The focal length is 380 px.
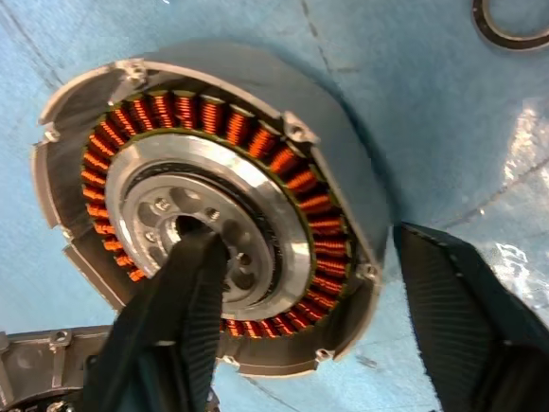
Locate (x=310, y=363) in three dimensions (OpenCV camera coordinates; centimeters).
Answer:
(1.1, 4.7, 11.0)

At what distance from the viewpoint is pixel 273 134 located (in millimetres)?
84

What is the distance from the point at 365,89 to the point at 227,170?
0.04 m

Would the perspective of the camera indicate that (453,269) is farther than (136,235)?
No

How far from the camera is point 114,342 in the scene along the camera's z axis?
64mm

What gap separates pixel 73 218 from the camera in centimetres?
12.5

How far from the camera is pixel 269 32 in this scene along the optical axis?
90mm

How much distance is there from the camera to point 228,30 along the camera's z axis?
94mm

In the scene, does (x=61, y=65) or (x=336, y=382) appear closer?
(x=61, y=65)

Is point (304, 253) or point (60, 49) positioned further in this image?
point (60, 49)

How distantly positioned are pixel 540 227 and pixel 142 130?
0.340 ft

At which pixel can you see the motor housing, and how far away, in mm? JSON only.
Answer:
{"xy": [214, 166], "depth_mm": 92}

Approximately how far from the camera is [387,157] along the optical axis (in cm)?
9.6

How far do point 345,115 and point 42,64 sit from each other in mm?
103

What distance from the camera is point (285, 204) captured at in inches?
3.63

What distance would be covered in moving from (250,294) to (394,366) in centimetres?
7.2

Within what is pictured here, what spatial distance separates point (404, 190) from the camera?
9.9 cm

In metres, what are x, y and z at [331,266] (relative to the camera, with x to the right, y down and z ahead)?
(0.015, 0.016, 0.099)
